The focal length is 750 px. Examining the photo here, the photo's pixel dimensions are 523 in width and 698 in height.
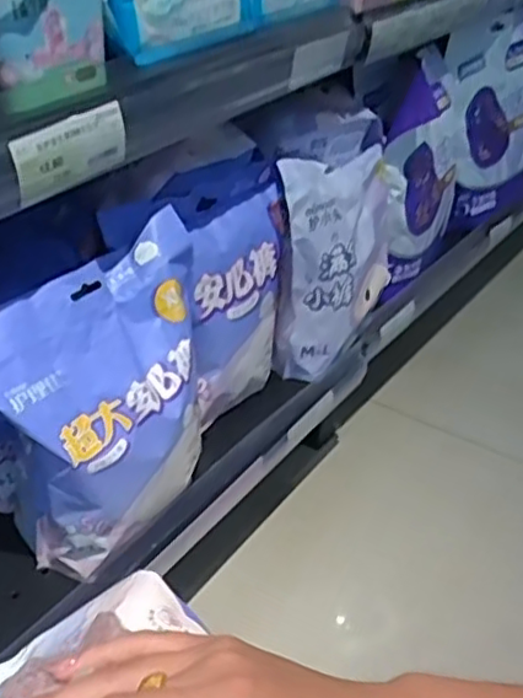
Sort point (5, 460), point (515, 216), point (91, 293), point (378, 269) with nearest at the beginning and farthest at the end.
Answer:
1. point (91, 293)
2. point (5, 460)
3. point (378, 269)
4. point (515, 216)

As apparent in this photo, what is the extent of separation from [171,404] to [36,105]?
8.92 inches

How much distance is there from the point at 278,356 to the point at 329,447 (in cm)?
23.2

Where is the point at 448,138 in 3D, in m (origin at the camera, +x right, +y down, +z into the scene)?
(0.252, -0.277, 1.048)

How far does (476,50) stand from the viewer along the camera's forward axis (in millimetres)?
1099

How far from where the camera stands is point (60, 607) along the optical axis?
56.6 cm

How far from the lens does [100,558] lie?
1.866 feet

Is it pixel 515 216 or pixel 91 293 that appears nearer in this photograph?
pixel 91 293

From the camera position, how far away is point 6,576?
0.591m

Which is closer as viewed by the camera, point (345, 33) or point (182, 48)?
point (182, 48)

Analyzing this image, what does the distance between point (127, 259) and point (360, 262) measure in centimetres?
30.9

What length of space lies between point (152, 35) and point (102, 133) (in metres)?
0.115

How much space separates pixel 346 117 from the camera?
2.775ft

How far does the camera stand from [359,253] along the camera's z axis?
2.658 ft

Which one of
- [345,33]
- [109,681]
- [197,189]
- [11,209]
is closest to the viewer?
[109,681]

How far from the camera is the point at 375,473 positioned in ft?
3.316

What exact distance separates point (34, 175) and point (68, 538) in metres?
0.266

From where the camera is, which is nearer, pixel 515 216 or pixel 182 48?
pixel 182 48

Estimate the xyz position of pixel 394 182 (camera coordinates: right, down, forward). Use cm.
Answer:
(15.3, -18.6, 88.7)

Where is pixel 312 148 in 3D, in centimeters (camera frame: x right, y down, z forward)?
(5.4, -20.6, 81.8)

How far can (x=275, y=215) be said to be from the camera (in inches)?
29.50

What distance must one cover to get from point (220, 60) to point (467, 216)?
62.2 cm

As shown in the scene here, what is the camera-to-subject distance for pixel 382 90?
945 mm
